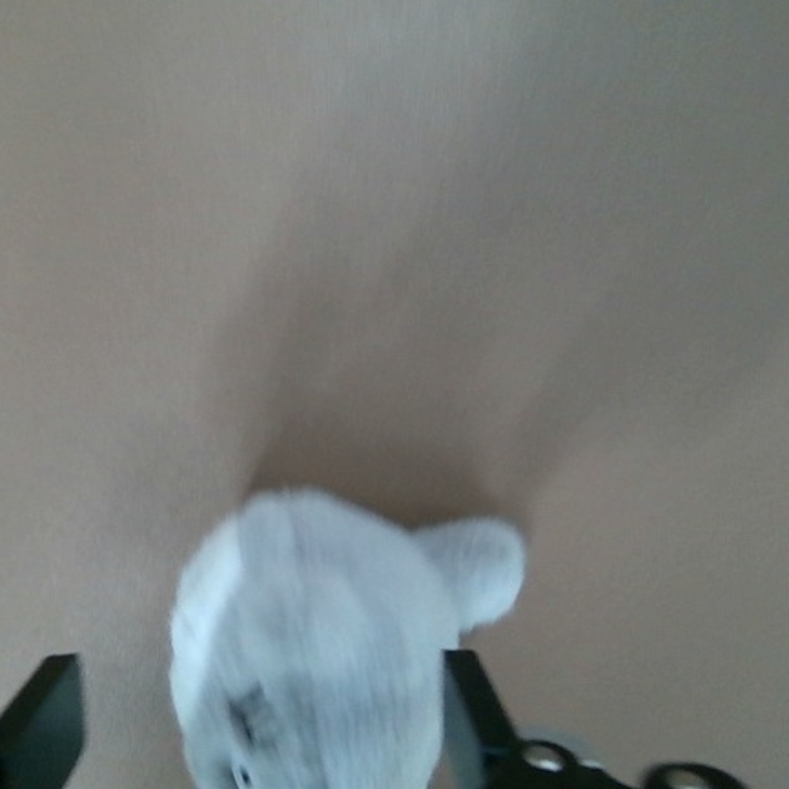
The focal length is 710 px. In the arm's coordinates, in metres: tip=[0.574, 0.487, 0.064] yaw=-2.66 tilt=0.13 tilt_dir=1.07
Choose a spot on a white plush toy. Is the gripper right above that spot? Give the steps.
White plush toy: at (314, 676)
Going straight down, the gripper lands at: (261, 671)
Gap right in the picture ≈ 0.013 m
Gap up in the picture ≈ 0.003 m
Picture right, in the arm's axes = (cos(yaw), sin(yaw)) = (cos(-2.66), sin(-2.66)) = (-0.886, -0.463)
Picture up, in the arm's axes = (-sin(yaw), cos(yaw)) = (0.463, -0.886)
Move = gap right · picture right + gap up · picture up = 0.013 · (-0.886, -0.463) + 0.003 · (0.463, -0.886) = (-0.010, -0.009) m
Goal = tip + move = (0.574, 0.487) + (-0.010, -0.009) = (0.564, 0.478) m
Length of the move = √((-0.010)² + (-0.009)²) = 0.013 m
Lined up (within 0.02 m)? 0.013 < 0.02, so yes
